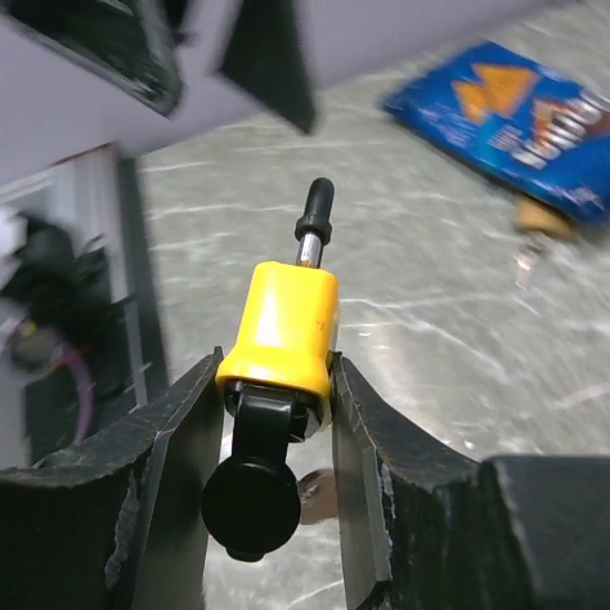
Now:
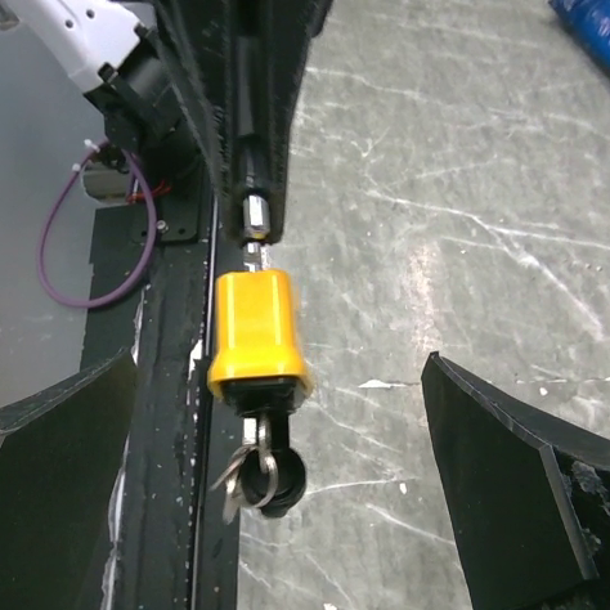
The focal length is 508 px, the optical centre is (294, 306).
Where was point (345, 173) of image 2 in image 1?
[244, 292]
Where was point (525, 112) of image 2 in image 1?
[386, 198]
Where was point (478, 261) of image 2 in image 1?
[379, 340]
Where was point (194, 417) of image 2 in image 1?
hidden
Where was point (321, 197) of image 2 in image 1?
[227, 319]
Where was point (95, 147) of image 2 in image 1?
[10, 330]
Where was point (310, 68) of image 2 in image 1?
[195, 208]
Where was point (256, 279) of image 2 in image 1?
moved
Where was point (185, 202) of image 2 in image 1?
[105, 355]
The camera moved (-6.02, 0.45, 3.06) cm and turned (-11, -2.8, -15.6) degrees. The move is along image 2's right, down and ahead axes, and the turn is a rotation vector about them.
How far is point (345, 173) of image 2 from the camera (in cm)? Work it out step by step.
Match in image 1: (244, 292)
Lens distortion: small
Without the rotation = (244, 292) rotated by (11, 2.8, 15.6) degrees = (287, 184)
Parallax in x = 287 - 345 = -58 px
Pixels from centre = 287 - 294 = -7 px
Depth = (focal length * move right - pixels from centre * move ahead) / parallax = (508 * (-6.02) - (-7) * 3.06) / (-58) = (-3058.16 - (-21.42)) / (-58) = -3036.74 / (-58) = 52.4 cm
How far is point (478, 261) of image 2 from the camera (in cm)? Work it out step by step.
Match in image 1: (379, 340)
Lens distortion: small
Without the rotation = (379, 340) rotated by (11, 2.8, 15.6) degrees = (405, 269)
Parallax in x = 405 - 478 = -73 px
Pixels from centre = 405 - 294 = 111 px
Depth = (focal length * move right - pixels from centre * move ahead) / parallax = (508 * (-6.02) - 111 * 3.06) / (-73) = (-3058.16 - 339.66) / (-73) = -3397.82 / (-73) = 46.5 cm
